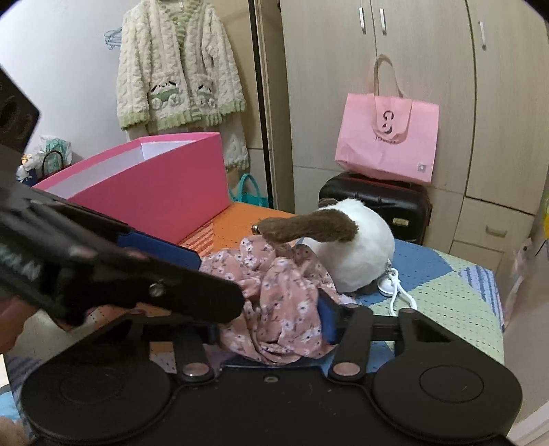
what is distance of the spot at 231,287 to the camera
4.0 in
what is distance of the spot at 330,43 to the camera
27.1 in
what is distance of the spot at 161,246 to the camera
6.1 in
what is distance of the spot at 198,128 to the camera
42.6 in
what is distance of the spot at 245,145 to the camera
47.9 in
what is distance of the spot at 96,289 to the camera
2.4 in
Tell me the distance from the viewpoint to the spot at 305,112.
34.7 in
